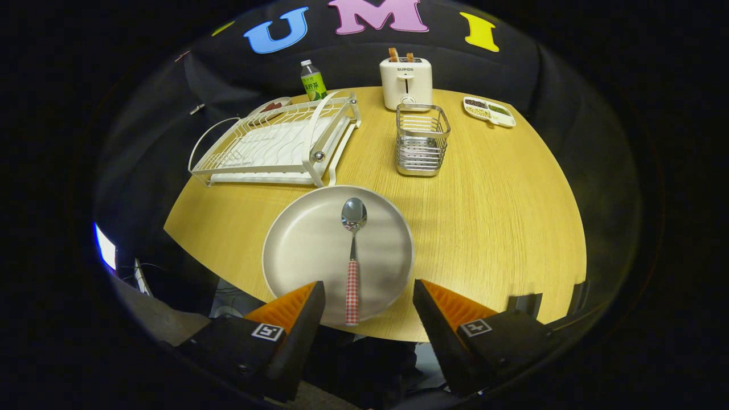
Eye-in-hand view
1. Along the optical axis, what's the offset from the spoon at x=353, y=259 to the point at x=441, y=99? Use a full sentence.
Taking the spoon at x=353, y=259 as the reference, the point at x=441, y=99 is farther away by 0.221 meters.
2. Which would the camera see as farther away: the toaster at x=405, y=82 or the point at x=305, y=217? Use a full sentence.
Of the toaster at x=405, y=82 and the point at x=305, y=217, the one farther from the camera is the toaster at x=405, y=82.
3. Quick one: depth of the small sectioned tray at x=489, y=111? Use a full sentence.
The scene depth at the small sectioned tray at x=489, y=111 is 0.353 meters.
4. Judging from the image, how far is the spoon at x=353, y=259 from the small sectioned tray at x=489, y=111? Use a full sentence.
The 3D distance between the spoon at x=353, y=259 and the small sectioned tray at x=489, y=111 comes to 0.531 meters.
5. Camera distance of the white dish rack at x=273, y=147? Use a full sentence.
The camera sees the white dish rack at x=273, y=147 at a depth of 0.384 meters.
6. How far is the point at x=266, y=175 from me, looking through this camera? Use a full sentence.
The estimated depth of the point at x=266, y=175 from the camera is 0.325 meters.
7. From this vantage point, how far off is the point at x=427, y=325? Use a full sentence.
Along the camera's viewing axis, the point at x=427, y=325 is 0.099 meters out.
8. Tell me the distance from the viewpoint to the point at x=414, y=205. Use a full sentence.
The camera sees the point at x=414, y=205 at a depth of 0.253 meters.
